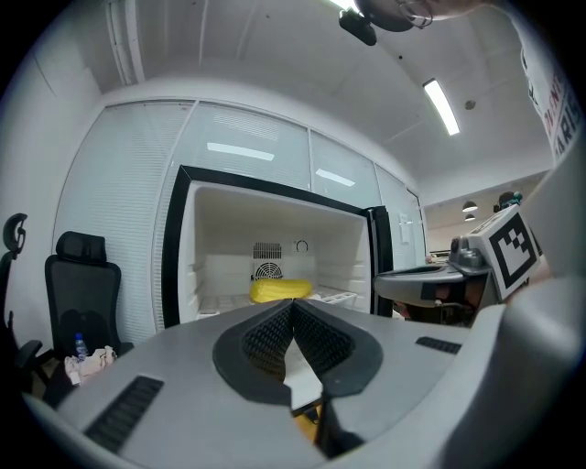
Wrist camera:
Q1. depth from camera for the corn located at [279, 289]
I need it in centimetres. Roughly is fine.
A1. 24 cm

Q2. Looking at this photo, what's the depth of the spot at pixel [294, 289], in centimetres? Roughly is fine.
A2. 26 cm

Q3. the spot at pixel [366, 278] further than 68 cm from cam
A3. no

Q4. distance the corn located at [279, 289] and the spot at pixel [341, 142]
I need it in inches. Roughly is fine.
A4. 69 in

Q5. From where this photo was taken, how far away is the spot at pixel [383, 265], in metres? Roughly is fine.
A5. 0.28 m

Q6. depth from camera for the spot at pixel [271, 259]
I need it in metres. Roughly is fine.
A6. 0.39 m

